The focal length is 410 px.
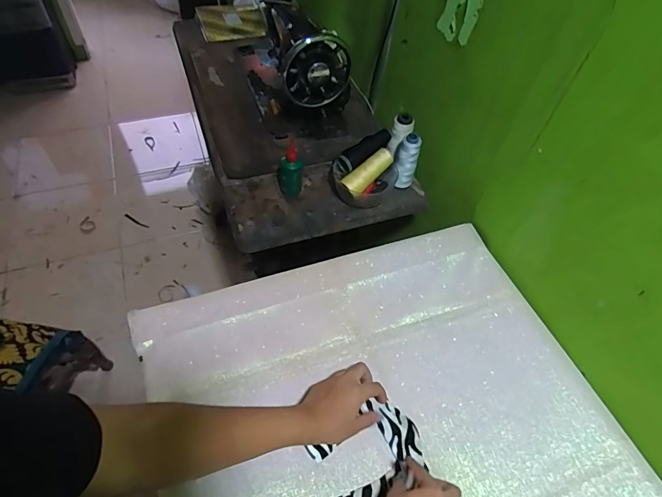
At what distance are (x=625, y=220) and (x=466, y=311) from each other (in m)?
0.253

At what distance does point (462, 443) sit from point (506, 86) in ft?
1.744

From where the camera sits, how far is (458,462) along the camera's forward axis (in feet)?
1.785

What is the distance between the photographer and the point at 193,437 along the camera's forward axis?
14.79 inches

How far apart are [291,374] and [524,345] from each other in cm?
35.9

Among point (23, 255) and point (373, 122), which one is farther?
point (23, 255)

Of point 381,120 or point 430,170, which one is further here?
point 381,120

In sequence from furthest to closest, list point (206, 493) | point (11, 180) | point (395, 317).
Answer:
point (11, 180) → point (395, 317) → point (206, 493)

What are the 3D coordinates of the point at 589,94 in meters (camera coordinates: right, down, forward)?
(0.311, -0.186, 0.515)

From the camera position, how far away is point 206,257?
160.5 cm

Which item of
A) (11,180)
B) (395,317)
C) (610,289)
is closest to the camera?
(610,289)

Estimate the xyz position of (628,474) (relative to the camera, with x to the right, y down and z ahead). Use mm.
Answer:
(380, 289, 547)

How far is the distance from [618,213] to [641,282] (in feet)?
0.285

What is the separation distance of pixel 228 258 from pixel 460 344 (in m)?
1.135

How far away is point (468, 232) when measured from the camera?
0.766 meters

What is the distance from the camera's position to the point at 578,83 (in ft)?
1.711

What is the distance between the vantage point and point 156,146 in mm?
1977

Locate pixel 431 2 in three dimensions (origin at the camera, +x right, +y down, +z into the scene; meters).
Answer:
(0.178, -0.438, 0.747)

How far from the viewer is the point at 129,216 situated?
1.669m

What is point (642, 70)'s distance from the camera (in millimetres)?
448

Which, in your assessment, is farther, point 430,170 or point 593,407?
point 430,170

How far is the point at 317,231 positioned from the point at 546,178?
1.249 feet

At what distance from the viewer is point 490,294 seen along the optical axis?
0.700 metres
